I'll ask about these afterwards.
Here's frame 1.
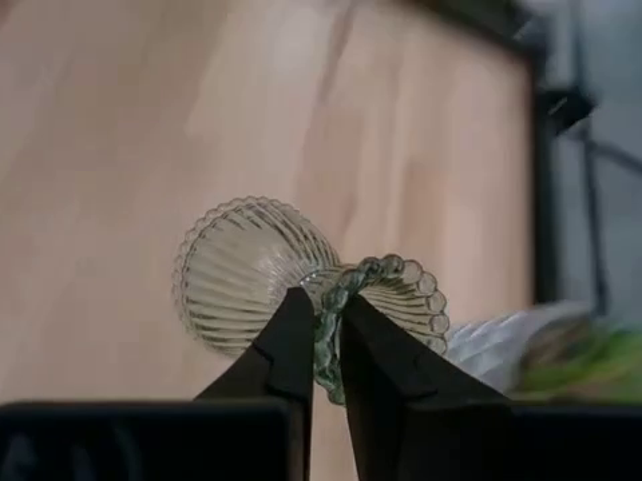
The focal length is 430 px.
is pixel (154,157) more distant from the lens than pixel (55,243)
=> Yes
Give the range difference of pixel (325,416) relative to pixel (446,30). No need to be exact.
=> Roughly -181 millimetres
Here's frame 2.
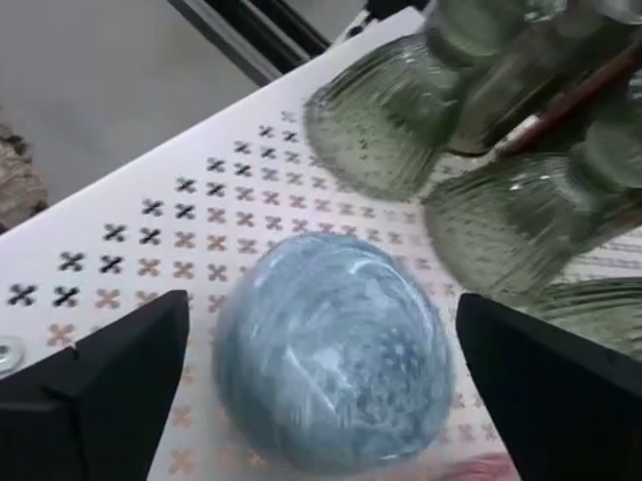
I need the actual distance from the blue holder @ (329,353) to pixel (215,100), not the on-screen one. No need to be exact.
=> Roughly 1590 millimetres
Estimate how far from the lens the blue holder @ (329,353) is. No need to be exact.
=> Roughly 92 millimetres
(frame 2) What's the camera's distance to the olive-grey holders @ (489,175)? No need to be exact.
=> Roughly 191 millimetres
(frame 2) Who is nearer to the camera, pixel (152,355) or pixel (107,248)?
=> Pixel (152,355)
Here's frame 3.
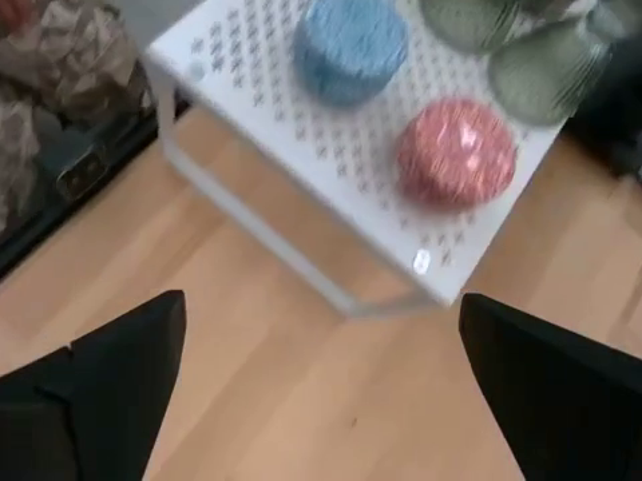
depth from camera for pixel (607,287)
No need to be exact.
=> Roughly 488 millimetres
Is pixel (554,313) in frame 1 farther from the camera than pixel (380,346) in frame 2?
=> Yes
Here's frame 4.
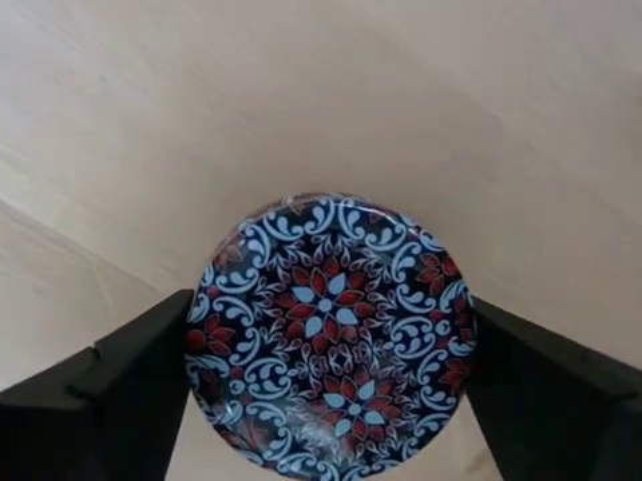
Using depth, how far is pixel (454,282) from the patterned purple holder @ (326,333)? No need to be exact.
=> Roughly 27 millimetres
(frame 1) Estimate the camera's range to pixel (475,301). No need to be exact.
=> Roughly 381 millimetres
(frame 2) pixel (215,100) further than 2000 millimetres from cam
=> No
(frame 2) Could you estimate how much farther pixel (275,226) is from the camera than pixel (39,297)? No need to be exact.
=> Roughly 49 millimetres
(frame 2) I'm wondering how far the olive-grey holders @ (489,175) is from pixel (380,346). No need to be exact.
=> Roughly 123 millimetres
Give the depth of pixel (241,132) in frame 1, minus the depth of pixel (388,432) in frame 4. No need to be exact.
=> 245 millimetres
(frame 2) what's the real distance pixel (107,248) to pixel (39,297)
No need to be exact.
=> Roughly 24 millimetres
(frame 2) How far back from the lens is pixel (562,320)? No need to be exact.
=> Roughly 192 millimetres
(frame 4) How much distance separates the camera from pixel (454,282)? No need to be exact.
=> Roughly 89 millimetres
